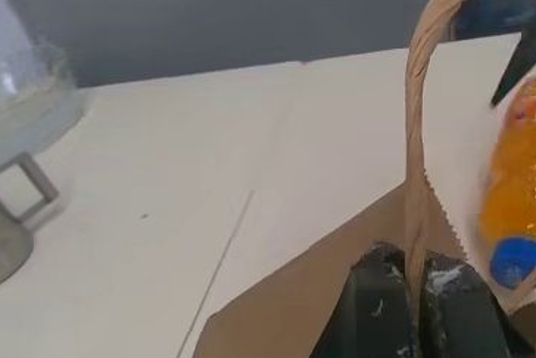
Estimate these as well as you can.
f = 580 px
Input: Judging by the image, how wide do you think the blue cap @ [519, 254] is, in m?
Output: 0.027 m
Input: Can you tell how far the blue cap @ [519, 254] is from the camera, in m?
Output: 0.304 m
